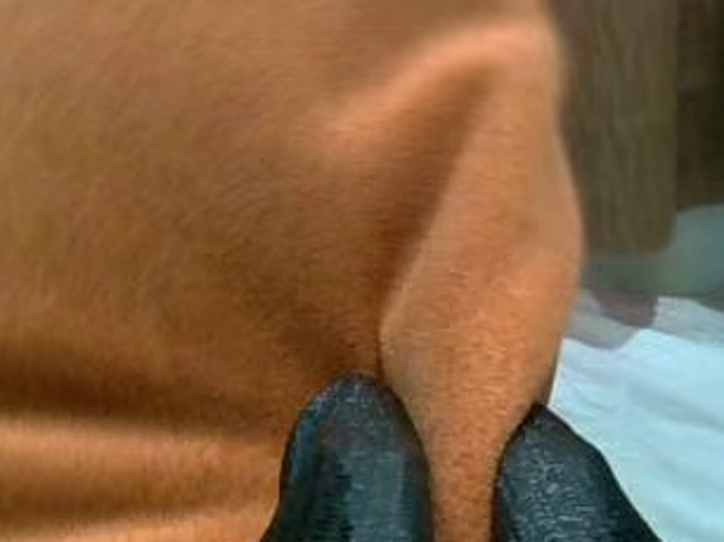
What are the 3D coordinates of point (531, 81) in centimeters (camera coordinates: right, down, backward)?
(1.8, -2.0, -10.1)

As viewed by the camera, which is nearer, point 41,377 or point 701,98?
point 41,377

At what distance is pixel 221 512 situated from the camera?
10.0cm

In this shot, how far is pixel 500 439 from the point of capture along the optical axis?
0.264 ft

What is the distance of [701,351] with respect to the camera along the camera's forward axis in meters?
0.763

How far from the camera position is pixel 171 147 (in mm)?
101

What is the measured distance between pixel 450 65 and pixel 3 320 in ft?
0.179

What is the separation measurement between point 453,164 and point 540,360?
0.022m

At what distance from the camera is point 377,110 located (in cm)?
10.0

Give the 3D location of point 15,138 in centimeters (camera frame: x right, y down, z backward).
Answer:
(-3.6, -1.4, -10.1)

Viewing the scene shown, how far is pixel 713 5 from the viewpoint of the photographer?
774 mm

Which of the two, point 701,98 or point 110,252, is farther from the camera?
point 701,98

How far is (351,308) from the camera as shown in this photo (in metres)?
0.099

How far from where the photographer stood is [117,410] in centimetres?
10.3

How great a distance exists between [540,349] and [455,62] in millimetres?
32

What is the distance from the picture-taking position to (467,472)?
79 mm

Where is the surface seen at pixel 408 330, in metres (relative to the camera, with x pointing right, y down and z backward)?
(0.004, 0.006, -0.090)

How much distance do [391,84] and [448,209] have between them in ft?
0.052

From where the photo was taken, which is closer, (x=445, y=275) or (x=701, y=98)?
(x=445, y=275)
